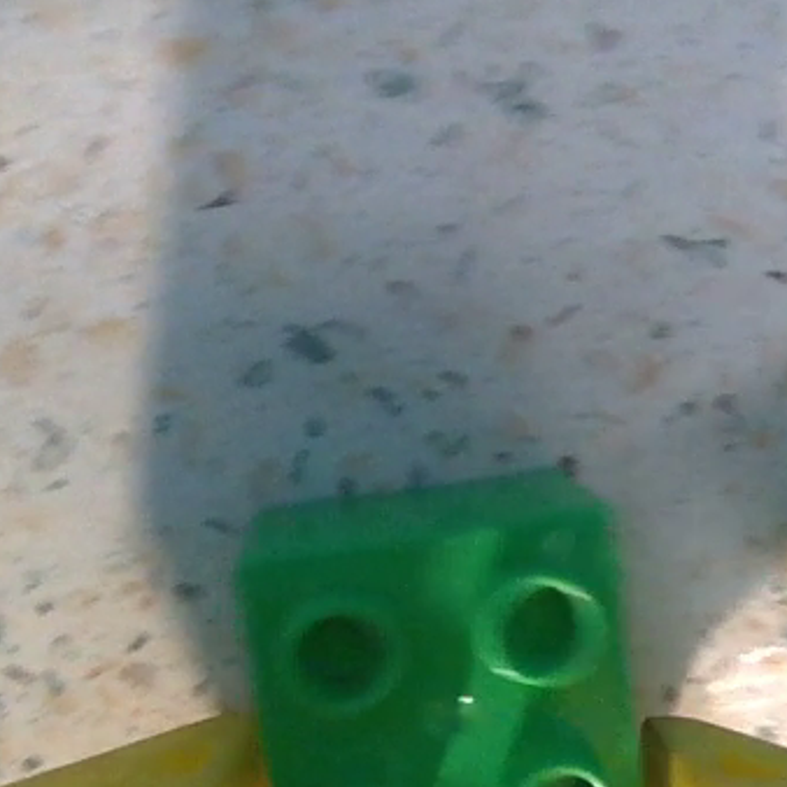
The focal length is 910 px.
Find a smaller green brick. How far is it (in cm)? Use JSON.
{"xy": [448, 718], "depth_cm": 7.7}
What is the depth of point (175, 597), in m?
0.091
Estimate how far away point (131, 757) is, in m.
0.078
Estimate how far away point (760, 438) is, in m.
0.095
